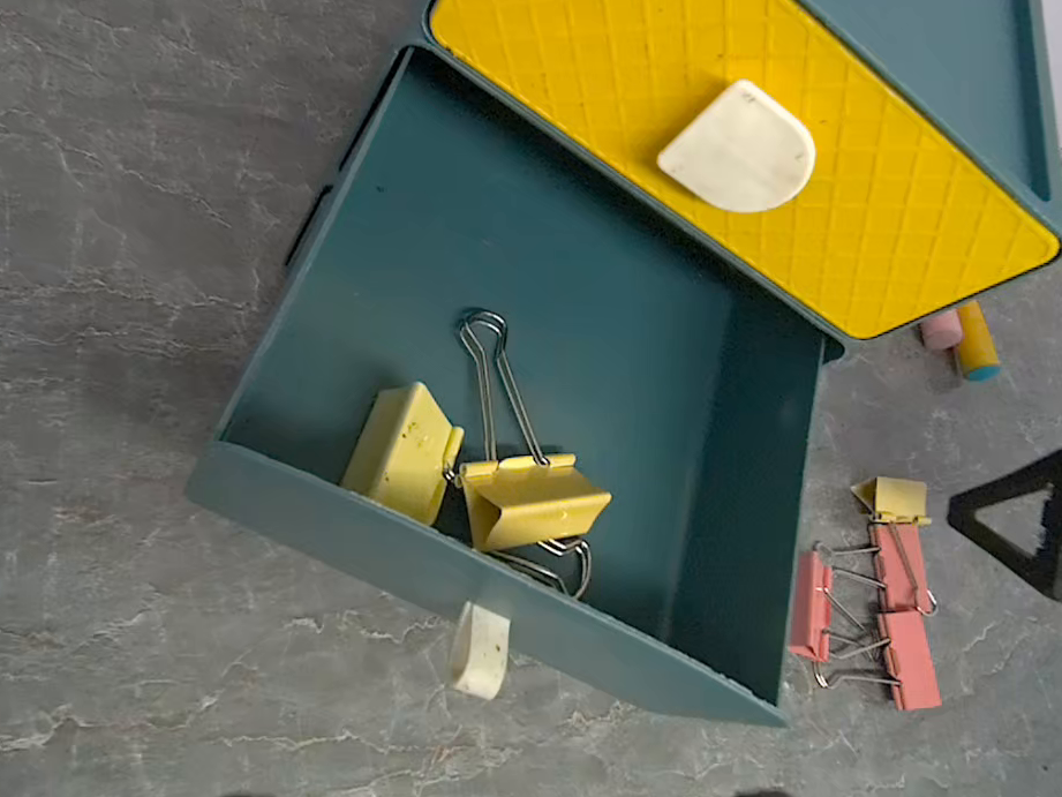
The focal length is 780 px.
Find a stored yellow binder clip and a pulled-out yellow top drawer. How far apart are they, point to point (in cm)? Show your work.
Stored yellow binder clip: pixel (531, 502), depth ≈ 26.4 cm
Pulled-out yellow top drawer: pixel (600, 2), depth ≈ 19.6 cm
Difference across the image ≈ 12.8 cm
Depth difference = 26.4 - 19.6 = 6.8 cm
Distance = √(difference across the image² + depth difference²) = √(12.8² + 6.8²) = 14.5 cm
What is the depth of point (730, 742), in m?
0.39
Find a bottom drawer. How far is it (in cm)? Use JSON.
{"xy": [669, 362], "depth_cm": 32.6}
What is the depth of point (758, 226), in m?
0.24
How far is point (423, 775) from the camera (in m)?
0.31
